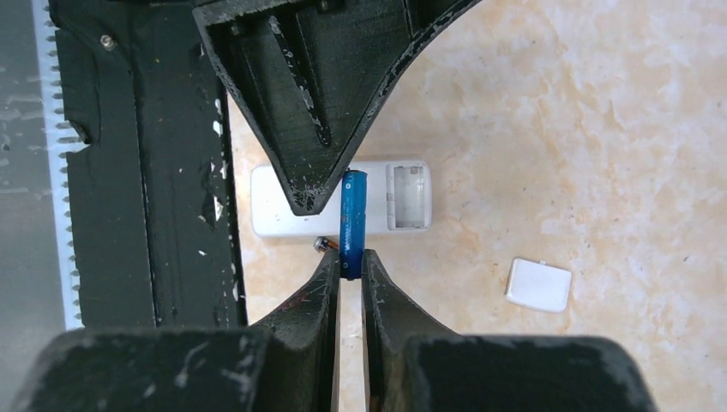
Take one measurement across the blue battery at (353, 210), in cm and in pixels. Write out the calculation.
Physical span ≈ 4.2 cm
Endpoints: (350, 280), (355, 171)
Span in pixels = √((355 - 350)² + (280 - 171)²) = 109 px
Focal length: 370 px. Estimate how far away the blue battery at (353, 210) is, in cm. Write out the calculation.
Distance from the camera = focal length · physical span / span in pixels = 370 · 4.2 / 109 = 14.3 cm
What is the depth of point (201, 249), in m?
0.281
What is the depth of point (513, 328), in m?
0.297
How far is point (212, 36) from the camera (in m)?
0.112
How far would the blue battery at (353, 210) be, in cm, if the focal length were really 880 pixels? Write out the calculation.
Distance from the camera = focal length · physical span / span in pixels = 880 · 4.2 / 109 = 33.9 cm
